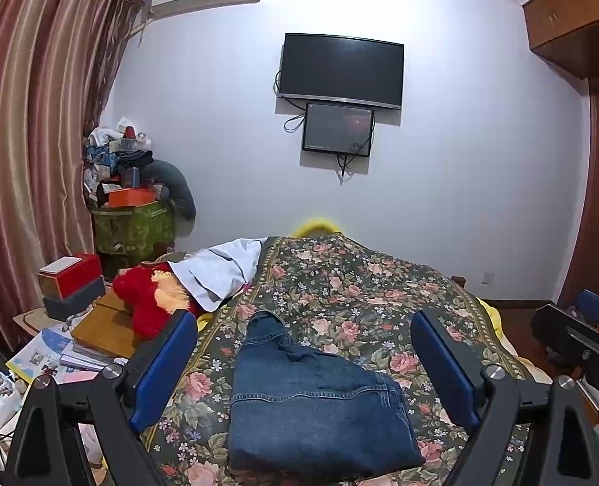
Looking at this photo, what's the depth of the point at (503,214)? Roughly 5.4 feet from the viewpoint.
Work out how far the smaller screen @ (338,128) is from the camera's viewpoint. About 5.1 feet.
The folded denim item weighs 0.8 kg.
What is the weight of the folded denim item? 0.8 kg
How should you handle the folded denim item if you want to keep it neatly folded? Grip through all the folded layers together and lift it slowly, keeping it level so it doesn't unfold.
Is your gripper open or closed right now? It is open.
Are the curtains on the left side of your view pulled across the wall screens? No, the curtains hang off to the left and leave the screens uncovered.
